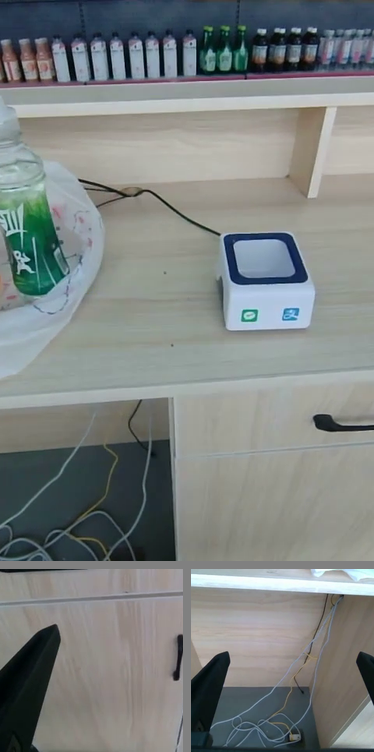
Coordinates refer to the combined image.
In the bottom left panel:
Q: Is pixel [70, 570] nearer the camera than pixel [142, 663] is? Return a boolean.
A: True
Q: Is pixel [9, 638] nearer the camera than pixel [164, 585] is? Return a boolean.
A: False
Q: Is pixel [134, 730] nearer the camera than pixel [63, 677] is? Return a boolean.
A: False
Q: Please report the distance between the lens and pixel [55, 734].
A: Approximately 869 mm
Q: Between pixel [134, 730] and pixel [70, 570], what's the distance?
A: Approximately 653 mm
